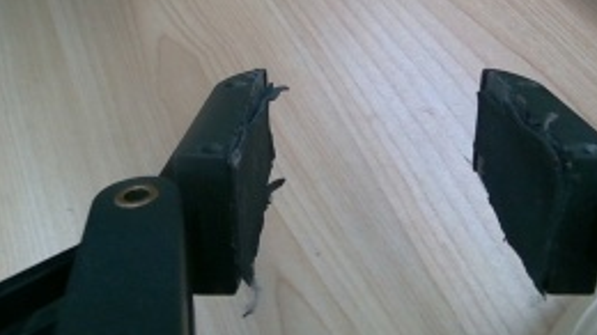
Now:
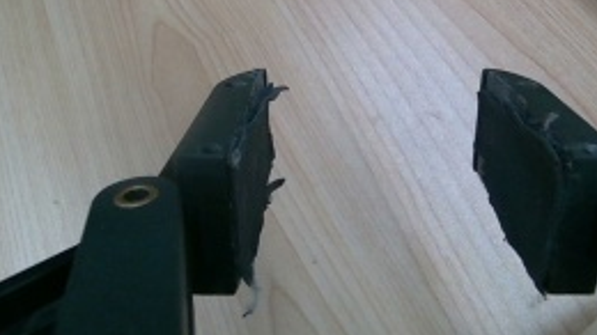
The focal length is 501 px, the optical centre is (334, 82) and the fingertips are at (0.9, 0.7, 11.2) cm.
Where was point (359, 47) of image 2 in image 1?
[353, 50]
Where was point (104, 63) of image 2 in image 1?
[112, 77]
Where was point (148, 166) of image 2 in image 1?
[153, 170]
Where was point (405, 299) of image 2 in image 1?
[404, 285]
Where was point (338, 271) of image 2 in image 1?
[340, 262]
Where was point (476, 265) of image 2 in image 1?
[471, 249]
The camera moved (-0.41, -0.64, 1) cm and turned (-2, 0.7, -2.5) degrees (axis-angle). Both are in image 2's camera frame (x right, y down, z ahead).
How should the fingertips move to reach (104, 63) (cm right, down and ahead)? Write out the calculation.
Same point in image 1: (112, 77)
Lens distortion: small
Corrected for the turn = (112, 77) rotated by (2, -0.7, 2.5) degrees = (105, 50)
Parallax in y = 50 − 63 = -13 px
Pixels from centre = 50 − 82 = -32 px
Depth = (focal length × move down − pixels from centre × move ahead) ÷ parallax = (501 × (-0.64) − (-32) × 1) ÷ (-13) = (-320.64 − (-32)) ÷ (-13) = -288.64 ÷ (-13) = 22.2 cm
Right of the camera = (x − centre x) × depth ÷ focal length = (104 − 334) × 22.2 ÷ 501 = -10.2 cm
Down from the camera = (y − centre y) × depth ÷ focal length = (63 − 82) × 22.2 ÷ 501 = -0.8 cm
Offset = (right, down, depth) − fingertips = (-10.2, -0.8, 22.2) − (0.9, 0.7, 11.2) = (-11.1, -1.5, 11.0) cm
If I closed now, would that point be between the fingertips? no
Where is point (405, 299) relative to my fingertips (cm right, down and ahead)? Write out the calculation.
Same point in image 1: (404, 285)
Lens distortion: small
Corrected for the turn = (404, 285) rotated by (2, -0.7, 2.5) degrees = (388, 267)
Parallax in y = 267 − 299 = -32 px
Pixels from centre = 267 − 82 = 185 px
Depth = (focal length × move down − pixels from centre × move ahead) ÷ parallax = (501 × (-0.64) − 185 × 1) ÷ (-32) = (-320.64 − 185) ÷ (-32) = -505.64 ÷ (-32) = 15.8 cm
Right of the camera = (x − centre x) × depth ÷ focal length = (405 − 334) × 15.8 ÷ 501 = 2.2 cm
Down from the camera = (y − centre y) × depth ÷ focal length = (299 − 82) × 15.8 ÷ 501 = 6.8 cm
Offset = (right, down, depth) − fingertips = (2.2, 6.8, 15.8) − (0.9, 0.7, 11.2) = (1.3, 6.1, 4.6) cm
If I closed now, would that point be between the fingertips? no
